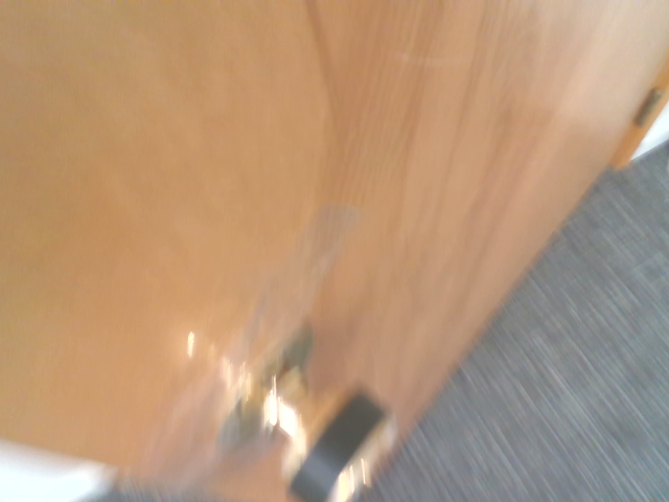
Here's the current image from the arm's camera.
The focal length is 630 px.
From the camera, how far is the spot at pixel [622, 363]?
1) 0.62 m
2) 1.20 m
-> 2
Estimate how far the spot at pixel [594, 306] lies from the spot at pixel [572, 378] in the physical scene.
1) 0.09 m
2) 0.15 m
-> 2
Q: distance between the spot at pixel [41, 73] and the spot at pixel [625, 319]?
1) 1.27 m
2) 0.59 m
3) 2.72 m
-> 1
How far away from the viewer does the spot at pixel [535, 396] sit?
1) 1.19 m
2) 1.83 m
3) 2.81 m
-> 1
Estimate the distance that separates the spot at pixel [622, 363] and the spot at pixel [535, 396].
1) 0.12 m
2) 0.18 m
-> 2
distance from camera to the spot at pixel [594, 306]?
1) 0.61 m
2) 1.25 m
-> 2
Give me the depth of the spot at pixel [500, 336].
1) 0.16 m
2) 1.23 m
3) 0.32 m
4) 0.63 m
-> 2
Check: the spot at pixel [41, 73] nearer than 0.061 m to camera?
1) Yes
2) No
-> 2
